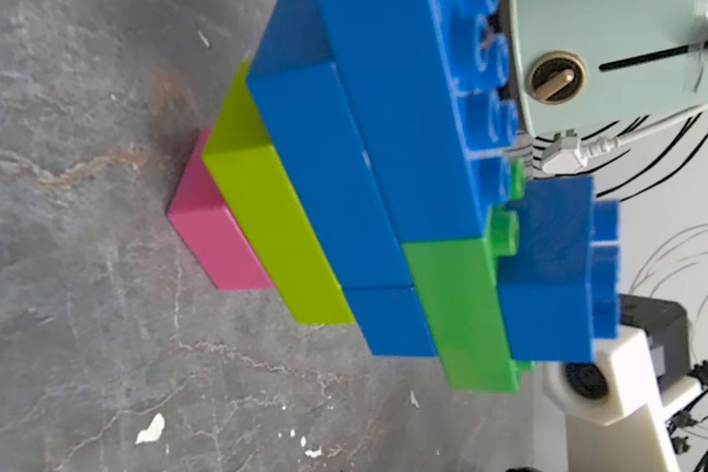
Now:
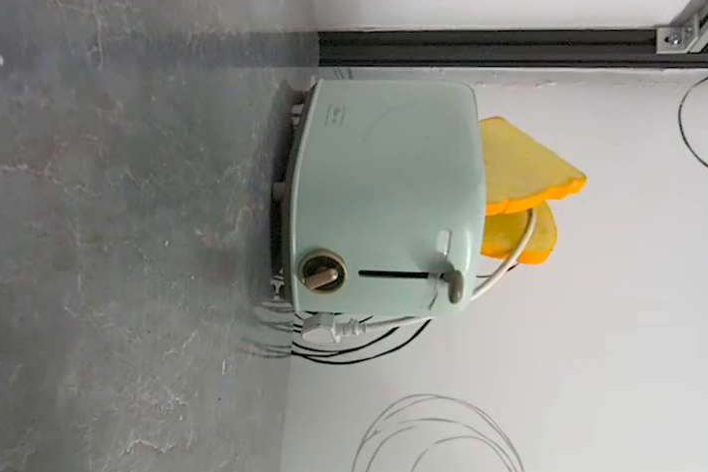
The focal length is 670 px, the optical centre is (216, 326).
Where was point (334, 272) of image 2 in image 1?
[569, 74]
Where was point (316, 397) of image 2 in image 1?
hidden
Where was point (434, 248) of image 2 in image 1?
[692, 13]
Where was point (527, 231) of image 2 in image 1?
out of view
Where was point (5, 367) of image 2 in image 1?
[239, 46]
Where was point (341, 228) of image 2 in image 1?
[573, 24]
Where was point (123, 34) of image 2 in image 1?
out of view
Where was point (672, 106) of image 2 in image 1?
out of view
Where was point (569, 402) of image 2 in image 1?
out of view
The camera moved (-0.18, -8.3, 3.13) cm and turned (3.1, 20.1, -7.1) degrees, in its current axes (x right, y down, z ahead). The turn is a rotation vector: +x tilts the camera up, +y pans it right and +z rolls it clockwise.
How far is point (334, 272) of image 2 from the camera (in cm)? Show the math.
Same point in image 1: (569, 74)
Lens distortion: small, but non-square pixels can throw off triangulation
Depth by eye ≈ 53.5 cm
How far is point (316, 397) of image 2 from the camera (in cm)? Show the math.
Same point in image 1: hidden, so can't triangulate
Depth by eye ≈ 79.3 cm
